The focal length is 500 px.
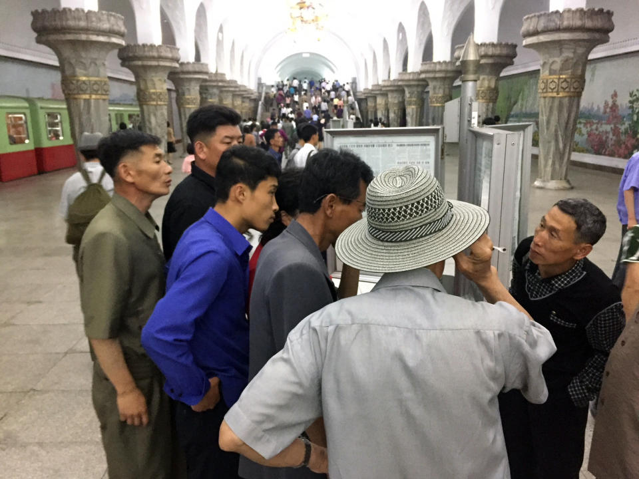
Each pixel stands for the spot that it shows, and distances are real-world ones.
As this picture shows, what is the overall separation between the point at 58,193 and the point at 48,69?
7.44 m

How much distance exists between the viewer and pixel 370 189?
3.82 ft

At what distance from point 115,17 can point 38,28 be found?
126cm

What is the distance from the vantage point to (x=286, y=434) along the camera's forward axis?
1.08m

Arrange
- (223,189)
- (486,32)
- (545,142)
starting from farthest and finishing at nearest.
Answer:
(486,32), (545,142), (223,189)

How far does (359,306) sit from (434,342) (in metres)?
0.17

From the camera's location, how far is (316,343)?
3.50 ft

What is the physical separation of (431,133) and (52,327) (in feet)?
11.9

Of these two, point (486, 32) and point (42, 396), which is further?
point (486, 32)

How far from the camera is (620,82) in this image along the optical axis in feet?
44.2

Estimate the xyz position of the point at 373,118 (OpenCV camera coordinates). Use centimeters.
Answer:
(357, -798, 3309)

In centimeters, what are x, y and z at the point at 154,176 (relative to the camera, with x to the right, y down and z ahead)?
(-66, -25, 202)

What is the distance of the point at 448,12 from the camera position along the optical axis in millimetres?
17438

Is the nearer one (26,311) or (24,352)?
(24,352)

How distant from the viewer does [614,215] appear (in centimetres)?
772

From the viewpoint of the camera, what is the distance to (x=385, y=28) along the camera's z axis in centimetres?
2812

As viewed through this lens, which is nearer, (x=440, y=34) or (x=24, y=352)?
(x=24, y=352)

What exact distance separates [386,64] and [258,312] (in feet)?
104

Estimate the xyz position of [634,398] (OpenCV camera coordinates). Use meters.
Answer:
(0.94, 0.48, 1.51)

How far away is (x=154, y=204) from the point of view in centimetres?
1016

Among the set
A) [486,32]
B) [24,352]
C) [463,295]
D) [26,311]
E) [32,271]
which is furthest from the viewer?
[486,32]

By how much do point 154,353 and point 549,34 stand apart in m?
10.1

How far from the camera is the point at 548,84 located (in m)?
9.91
